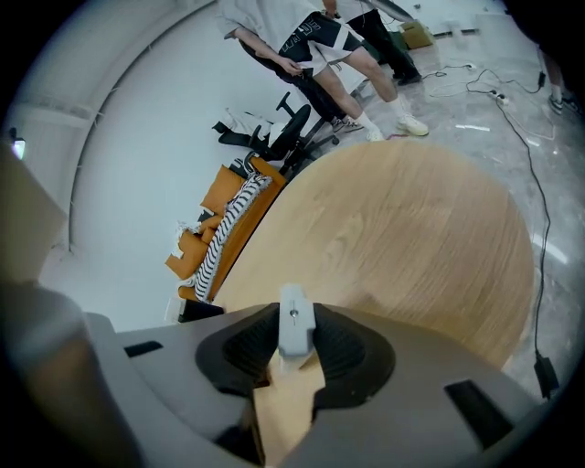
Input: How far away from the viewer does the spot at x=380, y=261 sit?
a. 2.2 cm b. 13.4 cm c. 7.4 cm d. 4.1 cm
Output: b
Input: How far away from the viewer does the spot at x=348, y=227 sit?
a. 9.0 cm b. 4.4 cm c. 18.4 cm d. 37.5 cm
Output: c
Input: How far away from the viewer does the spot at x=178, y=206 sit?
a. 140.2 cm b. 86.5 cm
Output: a
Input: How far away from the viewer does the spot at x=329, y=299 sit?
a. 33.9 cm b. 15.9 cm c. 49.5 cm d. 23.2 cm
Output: b
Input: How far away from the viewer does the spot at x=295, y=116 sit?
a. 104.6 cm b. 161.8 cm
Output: a
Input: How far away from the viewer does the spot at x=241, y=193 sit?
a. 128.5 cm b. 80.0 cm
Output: a
